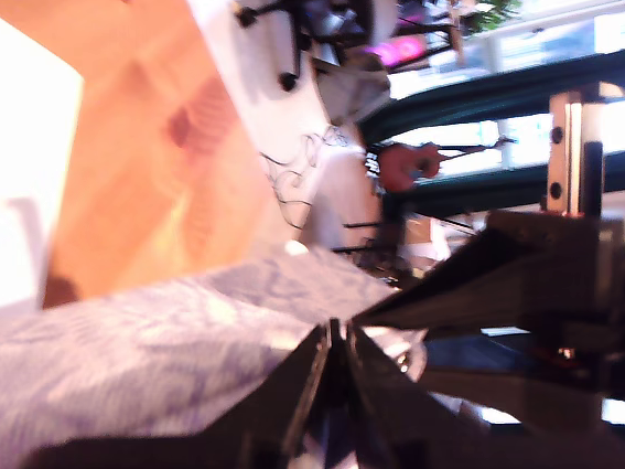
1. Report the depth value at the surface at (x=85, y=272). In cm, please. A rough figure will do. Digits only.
29
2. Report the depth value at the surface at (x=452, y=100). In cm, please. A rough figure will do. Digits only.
320
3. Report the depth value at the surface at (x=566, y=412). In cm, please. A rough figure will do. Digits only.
17
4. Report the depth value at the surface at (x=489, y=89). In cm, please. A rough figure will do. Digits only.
311
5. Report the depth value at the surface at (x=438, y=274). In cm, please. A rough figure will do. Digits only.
20
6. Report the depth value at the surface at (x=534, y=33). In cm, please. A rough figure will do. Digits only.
342
